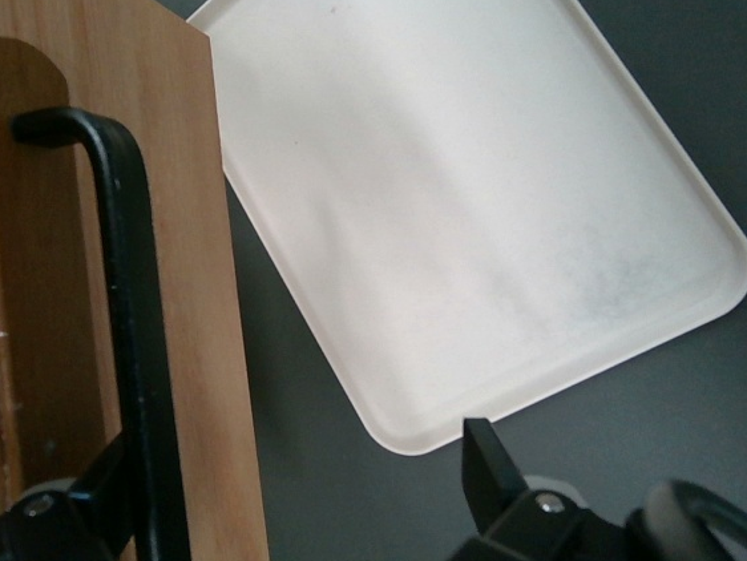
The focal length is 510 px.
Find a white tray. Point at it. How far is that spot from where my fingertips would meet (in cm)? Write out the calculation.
Where the fingertips would meet: pixel (306, 427), depth ~ 15.5 cm
White tray: pixel (487, 225), depth ~ 35.0 cm
Forward = object depth - fingertip depth = 35.0 - 15.5 = 19.5 cm
Right of the fingertips ~ 11.1 cm
Down from the fingertips ~ -7.1 cm
Straight-line distance = sqrt(forward**2 + right**2 + down**2) = sqrt(19.5**2 + 11.1**2 + (-7.1)**2) = 23.5 cm
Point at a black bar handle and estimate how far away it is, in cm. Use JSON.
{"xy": [150, 440], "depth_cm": 12.4}
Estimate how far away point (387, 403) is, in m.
0.379
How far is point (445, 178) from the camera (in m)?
0.359
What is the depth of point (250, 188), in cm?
41.0
